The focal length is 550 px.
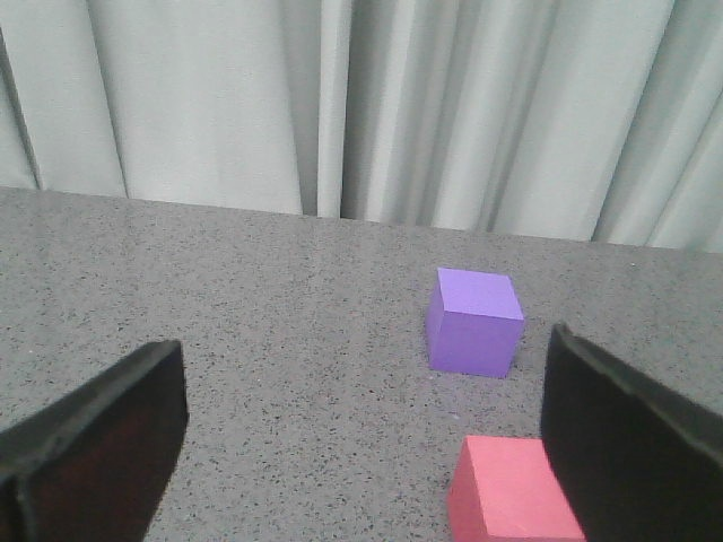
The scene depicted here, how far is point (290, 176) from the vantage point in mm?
630

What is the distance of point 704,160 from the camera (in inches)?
24.35

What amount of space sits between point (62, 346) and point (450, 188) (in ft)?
1.389

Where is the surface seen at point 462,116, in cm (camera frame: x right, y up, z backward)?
(11.0, 14.2, -60.9)

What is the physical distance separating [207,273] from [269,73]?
0.707ft

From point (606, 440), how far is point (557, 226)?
61.8cm

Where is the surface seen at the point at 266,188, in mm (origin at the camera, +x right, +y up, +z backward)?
(-110, 66, -632)

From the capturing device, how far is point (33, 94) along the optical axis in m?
0.558

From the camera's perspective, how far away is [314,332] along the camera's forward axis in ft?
1.533

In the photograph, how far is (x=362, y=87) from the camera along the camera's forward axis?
2.010 ft

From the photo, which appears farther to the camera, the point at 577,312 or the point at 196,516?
the point at 577,312

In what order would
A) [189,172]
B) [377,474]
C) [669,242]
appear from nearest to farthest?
[377,474] → [189,172] → [669,242]

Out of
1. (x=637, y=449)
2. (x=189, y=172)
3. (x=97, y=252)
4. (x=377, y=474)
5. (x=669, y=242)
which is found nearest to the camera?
(x=637, y=449)

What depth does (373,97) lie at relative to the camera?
2.010 feet

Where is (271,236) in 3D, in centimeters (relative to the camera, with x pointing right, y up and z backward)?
(-9.8, 1.0, -59.6)

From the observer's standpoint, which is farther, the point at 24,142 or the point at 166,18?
the point at 24,142

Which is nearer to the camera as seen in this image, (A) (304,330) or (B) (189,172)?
(A) (304,330)

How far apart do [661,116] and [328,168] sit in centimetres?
36.9

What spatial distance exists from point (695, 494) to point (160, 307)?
459mm

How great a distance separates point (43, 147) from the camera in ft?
1.942

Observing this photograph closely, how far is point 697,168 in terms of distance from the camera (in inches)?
24.54

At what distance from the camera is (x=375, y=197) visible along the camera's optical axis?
0.656 meters

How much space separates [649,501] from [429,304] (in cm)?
40.8
